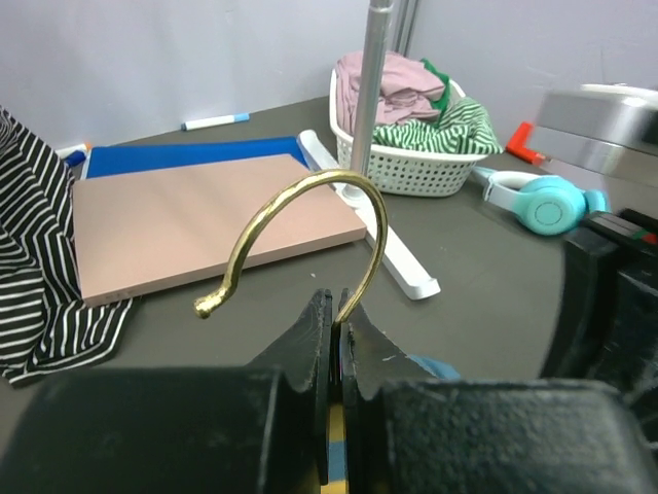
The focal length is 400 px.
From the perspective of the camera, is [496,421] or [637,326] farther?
[637,326]

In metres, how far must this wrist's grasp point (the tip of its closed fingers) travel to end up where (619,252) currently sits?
0.11

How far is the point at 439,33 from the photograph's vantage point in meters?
0.84

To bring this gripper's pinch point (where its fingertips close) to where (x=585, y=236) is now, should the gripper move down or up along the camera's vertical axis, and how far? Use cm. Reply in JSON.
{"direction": "up", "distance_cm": 2.4}

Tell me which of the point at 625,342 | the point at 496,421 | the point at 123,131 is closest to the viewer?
the point at 496,421

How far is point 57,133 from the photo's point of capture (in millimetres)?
569

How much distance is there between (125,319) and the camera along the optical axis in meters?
0.37

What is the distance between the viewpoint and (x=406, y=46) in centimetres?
90.5

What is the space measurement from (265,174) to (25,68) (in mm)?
328

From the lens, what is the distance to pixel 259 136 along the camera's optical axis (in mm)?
700

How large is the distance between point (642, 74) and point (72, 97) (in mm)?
852

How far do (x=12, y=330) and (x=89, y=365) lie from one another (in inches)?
2.55

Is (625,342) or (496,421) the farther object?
(625,342)

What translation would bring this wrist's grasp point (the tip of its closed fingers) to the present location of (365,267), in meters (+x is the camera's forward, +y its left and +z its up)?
(0.338, -0.037, -0.004)

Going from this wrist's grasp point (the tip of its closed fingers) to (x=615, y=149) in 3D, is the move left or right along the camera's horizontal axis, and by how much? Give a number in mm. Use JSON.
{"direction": "right", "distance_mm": 81}

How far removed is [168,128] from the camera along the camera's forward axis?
67.4cm

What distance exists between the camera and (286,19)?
2.318 ft

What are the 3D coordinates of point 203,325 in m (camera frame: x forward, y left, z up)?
(0.398, 0.130, -0.077)

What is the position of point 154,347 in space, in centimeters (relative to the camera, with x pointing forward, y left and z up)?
(37.4, 16.8, -9.3)

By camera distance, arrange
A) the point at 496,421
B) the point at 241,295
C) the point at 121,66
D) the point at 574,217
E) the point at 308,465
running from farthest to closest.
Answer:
1. the point at 121,66
2. the point at 574,217
3. the point at 241,295
4. the point at 308,465
5. the point at 496,421

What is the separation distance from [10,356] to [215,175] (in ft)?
1.04

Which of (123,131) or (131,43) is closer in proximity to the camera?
(131,43)

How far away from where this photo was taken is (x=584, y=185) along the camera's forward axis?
720 millimetres

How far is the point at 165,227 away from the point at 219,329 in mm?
135

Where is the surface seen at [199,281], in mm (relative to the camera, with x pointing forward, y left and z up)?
(439, 147, -37)

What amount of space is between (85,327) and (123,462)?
15.39 inches

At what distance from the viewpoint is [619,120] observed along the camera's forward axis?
116mm
